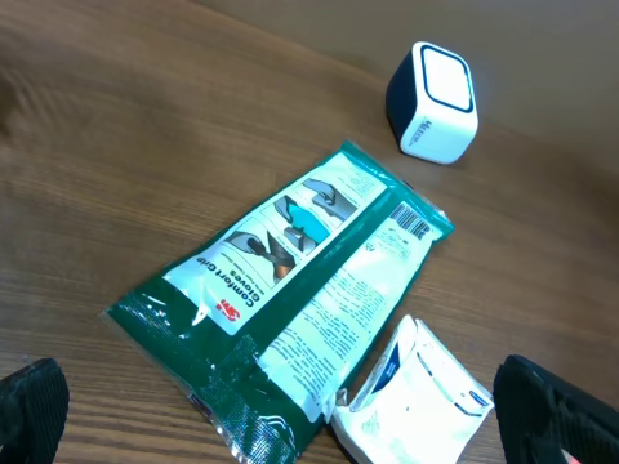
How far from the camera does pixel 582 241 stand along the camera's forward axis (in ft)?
1.84

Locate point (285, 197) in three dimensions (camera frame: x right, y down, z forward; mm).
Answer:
(-20, -29, 351)

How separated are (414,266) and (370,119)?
23.6 centimetres

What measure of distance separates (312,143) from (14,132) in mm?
265

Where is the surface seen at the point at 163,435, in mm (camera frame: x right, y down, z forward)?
(-77, 107, 215)

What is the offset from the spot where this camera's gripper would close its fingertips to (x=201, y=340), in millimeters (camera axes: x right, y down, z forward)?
(-57, 31, 150)

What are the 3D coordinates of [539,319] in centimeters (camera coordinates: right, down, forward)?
(22.3, 8.5, 41.9)

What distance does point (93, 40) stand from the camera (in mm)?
394

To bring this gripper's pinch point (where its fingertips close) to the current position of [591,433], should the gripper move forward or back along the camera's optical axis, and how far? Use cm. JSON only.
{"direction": "back", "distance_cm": 2.6}

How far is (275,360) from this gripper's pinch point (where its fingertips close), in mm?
166

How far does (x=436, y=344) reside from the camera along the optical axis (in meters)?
0.31

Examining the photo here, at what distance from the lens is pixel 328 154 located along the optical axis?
1.444 feet

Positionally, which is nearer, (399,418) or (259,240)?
(399,418)

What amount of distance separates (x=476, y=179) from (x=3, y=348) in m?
0.52

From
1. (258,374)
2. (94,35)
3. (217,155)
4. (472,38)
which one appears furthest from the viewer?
(472,38)

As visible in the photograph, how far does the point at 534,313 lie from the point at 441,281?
10.8 centimetres

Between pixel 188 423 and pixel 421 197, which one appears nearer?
pixel 188 423

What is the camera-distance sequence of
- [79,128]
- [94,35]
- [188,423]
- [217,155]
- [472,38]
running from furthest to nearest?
[472,38] > [94,35] > [217,155] > [79,128] > [188,423]

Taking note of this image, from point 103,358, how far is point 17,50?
0.29m

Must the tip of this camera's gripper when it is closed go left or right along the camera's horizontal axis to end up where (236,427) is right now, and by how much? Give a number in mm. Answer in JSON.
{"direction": "left", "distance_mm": 33}

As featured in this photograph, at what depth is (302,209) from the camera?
0.35m

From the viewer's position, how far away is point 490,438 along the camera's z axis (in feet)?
1.00

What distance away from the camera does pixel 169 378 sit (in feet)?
0.77

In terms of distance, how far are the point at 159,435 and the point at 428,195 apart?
1.198ft

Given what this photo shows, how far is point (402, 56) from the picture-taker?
1.975ft

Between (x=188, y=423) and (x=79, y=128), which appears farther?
(x=79, y=128)

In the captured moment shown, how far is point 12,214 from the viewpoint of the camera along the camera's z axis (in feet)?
0.82
